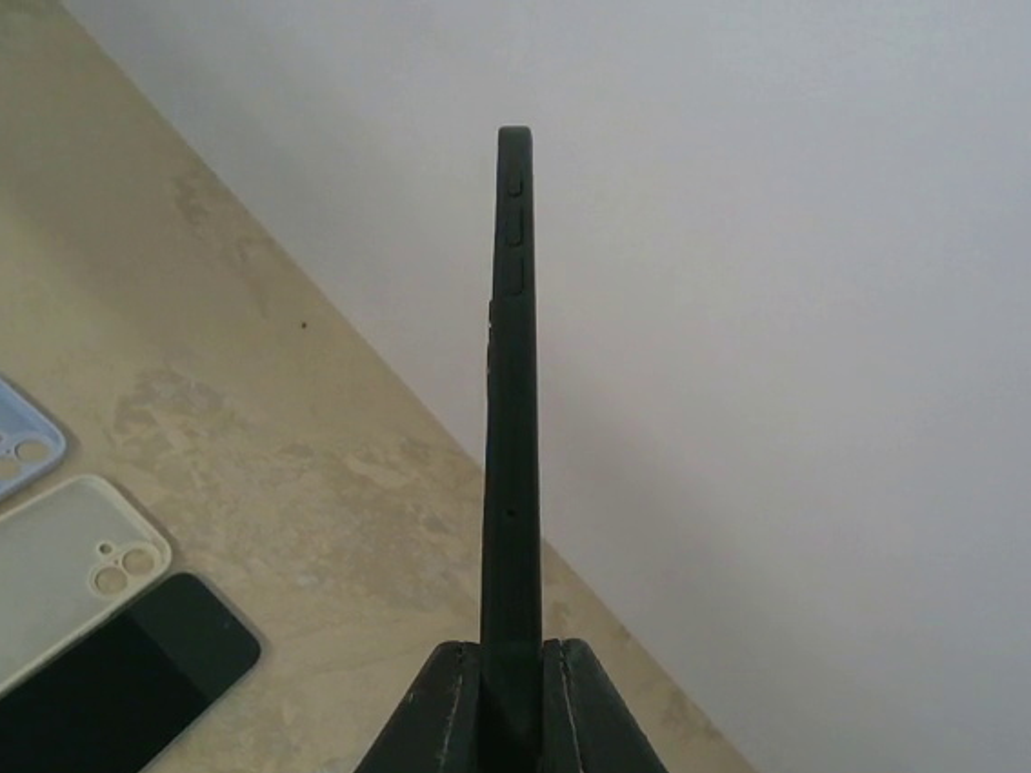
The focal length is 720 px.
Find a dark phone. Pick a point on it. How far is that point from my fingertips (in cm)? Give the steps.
Where the fingertips would meet: at (512, 680), depth ≈ 9.6 cm
Dark phone: at (48, 753), depth ≈ 32.8 cm
Forward = object depth − fingertip depth = 32.8 − 9.6 = 23.2 cm
Right of the fingertips ≈ -21.5 cm
Down from the fingertips ≈ 11.6 cm
Straight-line distance = √(forward² + right² + down²) = √(23.2² + (-21.5)² + 11.6²) = 33.7 cm
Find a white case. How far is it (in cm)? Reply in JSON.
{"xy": [17, 590], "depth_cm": 36.0}
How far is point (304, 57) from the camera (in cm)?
51.6
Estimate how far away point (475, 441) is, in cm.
59.0
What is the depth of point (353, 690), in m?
0.434
